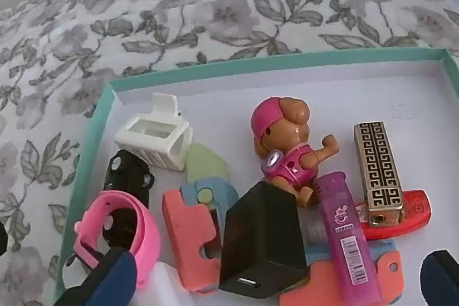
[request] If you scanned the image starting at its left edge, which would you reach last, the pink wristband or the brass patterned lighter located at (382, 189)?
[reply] The brass patterned lighter
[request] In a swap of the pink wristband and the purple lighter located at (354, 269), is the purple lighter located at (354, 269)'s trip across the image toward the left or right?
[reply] Left
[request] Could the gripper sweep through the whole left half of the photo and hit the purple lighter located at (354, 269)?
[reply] No
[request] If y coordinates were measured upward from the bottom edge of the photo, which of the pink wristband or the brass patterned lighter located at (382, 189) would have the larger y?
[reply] The brass patterned lighter
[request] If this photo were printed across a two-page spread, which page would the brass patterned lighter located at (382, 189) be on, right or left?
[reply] Right
